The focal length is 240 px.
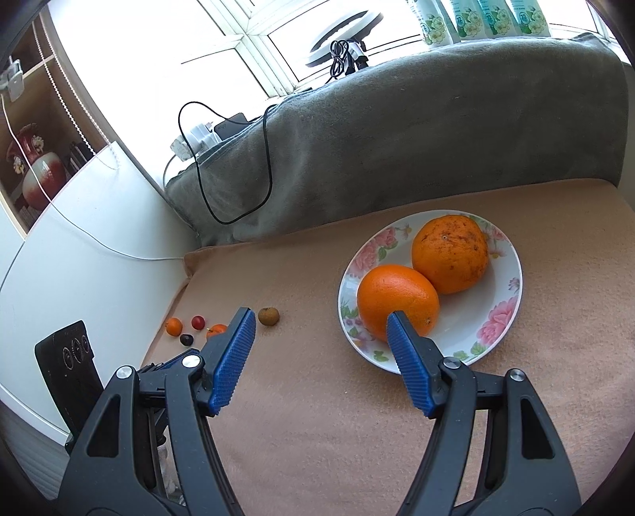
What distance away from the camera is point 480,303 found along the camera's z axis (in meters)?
0.176

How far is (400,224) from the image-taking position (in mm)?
269

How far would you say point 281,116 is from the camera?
0.266 meters

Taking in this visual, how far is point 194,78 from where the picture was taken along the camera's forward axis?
60.2 centimetres

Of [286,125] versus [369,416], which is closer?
[369,416]

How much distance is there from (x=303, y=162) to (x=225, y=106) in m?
0.664

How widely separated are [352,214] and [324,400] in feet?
0.779

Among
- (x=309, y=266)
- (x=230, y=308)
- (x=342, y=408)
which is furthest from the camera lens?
(x=230, y=308)

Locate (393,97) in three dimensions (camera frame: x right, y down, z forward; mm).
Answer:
(74, -153, 200)

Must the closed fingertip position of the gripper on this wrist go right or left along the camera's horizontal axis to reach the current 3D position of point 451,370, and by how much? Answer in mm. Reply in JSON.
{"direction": "right", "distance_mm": 44}

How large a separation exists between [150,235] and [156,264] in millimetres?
67

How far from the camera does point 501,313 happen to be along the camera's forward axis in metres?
0.147

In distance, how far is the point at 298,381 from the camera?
22.9cm

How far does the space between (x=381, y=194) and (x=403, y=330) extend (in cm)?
23.4

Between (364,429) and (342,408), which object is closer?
(364,429)

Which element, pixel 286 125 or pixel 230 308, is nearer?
pixel 286 125

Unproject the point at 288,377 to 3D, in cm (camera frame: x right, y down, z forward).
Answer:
(-3.3, 13.7, 23.9)

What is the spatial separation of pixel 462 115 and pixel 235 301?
1.340ft

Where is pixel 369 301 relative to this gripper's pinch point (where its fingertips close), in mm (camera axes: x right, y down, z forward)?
(38, 3, 56)

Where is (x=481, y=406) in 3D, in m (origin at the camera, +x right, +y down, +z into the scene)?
(0.054, 0.052, 0.056)

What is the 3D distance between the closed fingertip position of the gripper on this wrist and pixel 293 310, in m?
0.184

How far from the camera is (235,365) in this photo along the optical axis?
84mm

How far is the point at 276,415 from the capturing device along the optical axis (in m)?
0.208

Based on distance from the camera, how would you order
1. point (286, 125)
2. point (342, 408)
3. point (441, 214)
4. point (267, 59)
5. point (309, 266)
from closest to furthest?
point (342, 408) < point (441, 214) < point (286, 125) < point (309, 266) < point (267, 59)

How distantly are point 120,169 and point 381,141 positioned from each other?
537 mm

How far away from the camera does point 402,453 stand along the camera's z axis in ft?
0.432

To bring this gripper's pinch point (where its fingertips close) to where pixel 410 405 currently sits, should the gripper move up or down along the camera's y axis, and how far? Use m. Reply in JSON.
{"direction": "down", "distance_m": 0.089}
